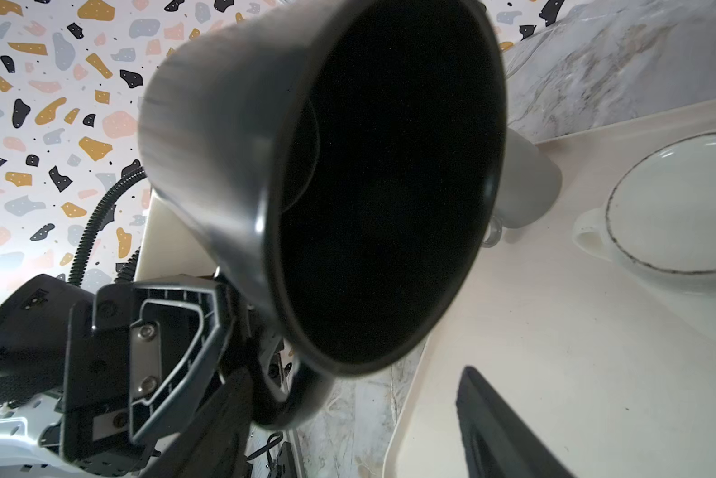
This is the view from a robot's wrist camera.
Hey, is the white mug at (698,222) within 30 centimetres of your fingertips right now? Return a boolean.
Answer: True
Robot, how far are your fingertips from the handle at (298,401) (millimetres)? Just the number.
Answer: 18
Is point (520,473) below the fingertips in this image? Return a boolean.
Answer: True
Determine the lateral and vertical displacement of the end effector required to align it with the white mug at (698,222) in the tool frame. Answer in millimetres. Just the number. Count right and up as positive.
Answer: [154, 22]
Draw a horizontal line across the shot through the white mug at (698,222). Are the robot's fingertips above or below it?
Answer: Below
